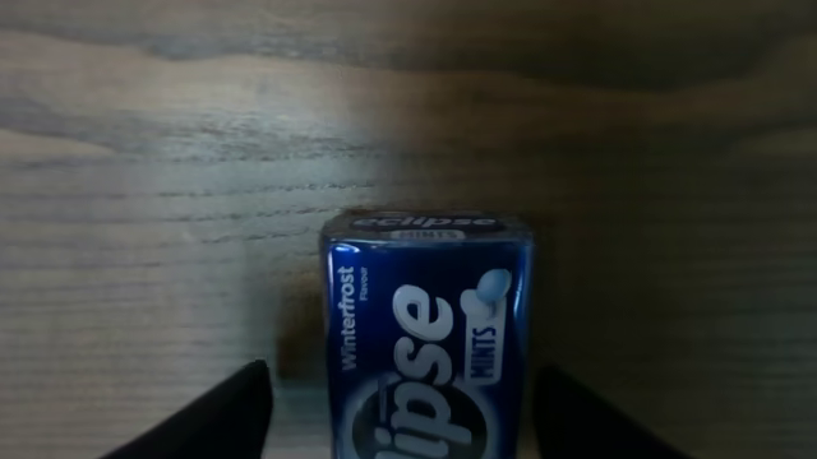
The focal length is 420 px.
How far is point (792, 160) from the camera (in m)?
0.09
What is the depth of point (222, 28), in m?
0.09
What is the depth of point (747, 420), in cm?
10.8
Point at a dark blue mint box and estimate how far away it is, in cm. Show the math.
Location: (427, 272)
Edges: (327, 335), (526, 335)
Size in the image = 526 − 327 = 199 px
Actual size ≈ 3.8 cm
Distance from the camera = focal length × actual size / size in the image = 420 × 3.8 / 199 = 8.0 cm
